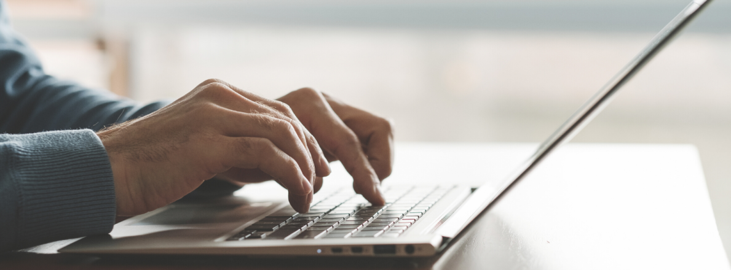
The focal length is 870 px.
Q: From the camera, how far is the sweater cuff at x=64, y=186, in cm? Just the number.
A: 53.4
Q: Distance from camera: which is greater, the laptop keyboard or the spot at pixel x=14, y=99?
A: spot at pixel x=14, y=99
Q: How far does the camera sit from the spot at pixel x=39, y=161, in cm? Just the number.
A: 53.1
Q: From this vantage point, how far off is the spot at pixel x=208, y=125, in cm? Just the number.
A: 57.0
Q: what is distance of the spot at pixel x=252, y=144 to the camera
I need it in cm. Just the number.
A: 56.9
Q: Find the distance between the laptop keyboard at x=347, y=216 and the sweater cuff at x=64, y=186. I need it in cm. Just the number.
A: 18.4
